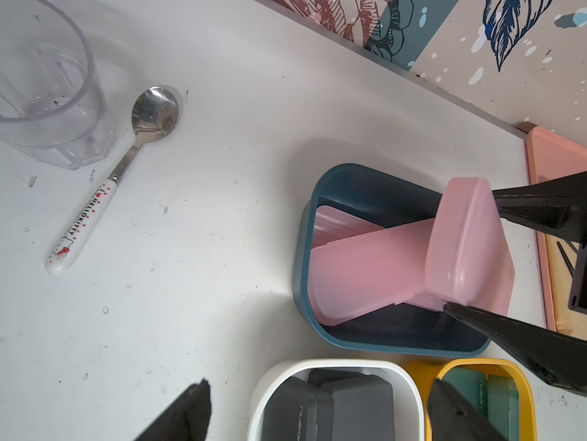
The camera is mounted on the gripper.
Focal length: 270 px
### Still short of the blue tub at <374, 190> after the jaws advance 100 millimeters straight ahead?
Yes

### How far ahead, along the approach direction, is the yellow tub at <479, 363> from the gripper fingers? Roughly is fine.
146 millimeters

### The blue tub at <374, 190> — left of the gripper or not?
No

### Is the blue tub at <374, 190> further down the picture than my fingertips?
No

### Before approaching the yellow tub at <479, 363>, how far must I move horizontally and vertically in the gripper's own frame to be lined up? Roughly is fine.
Right: 173 millimeters, then down: 159 millimeters

